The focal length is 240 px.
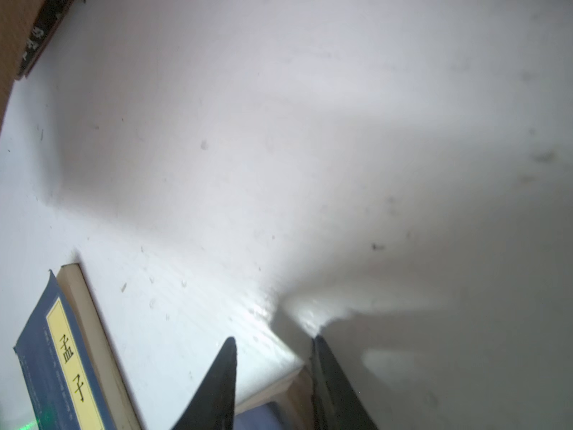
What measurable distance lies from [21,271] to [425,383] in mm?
335

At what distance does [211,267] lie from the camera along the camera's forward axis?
0.380 feet

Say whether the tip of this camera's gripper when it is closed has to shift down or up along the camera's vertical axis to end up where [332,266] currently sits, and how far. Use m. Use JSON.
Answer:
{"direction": "up", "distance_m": 0.032}

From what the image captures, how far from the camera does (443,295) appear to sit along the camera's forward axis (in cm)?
7.8

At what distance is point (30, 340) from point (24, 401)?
10.2 centimetres

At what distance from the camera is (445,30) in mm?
74

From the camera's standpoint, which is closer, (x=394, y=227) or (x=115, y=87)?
(x=394, y=227)

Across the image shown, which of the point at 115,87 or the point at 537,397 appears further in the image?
the point at 115,87

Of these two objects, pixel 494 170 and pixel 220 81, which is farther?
pixel 220 81

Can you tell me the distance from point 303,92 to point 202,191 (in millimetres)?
62

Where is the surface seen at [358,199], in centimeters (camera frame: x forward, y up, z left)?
(8.7, 0.5, -2.5)

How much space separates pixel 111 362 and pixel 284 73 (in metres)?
0.20

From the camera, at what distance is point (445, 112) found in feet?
0.25

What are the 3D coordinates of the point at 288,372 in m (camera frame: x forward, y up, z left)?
(0.102, -0.062, -0.001)

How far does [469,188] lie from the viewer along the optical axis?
0.07 metres

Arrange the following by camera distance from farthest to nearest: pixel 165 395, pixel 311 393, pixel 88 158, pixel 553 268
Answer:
pixel 88 158 → pixel 165 395 → pixel 311 393 → pixel 553 268

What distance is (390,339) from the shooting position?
85 millimetres

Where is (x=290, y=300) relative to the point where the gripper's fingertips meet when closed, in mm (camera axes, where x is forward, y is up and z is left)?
(4, 17, -6)

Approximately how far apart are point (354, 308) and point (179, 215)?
0.09m

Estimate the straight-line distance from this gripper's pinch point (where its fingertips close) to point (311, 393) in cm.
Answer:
2.0

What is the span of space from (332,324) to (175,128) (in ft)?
0.37

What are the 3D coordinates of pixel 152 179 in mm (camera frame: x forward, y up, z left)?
(131, 18, 75)

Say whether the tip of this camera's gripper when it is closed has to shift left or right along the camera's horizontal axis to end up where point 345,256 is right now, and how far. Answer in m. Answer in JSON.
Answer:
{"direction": "right", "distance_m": 0.026}

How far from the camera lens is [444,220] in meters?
0.08

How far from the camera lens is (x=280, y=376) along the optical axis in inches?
4.08

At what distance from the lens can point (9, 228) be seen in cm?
23.2

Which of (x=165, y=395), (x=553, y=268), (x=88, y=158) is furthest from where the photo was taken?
(x=88, y=158)
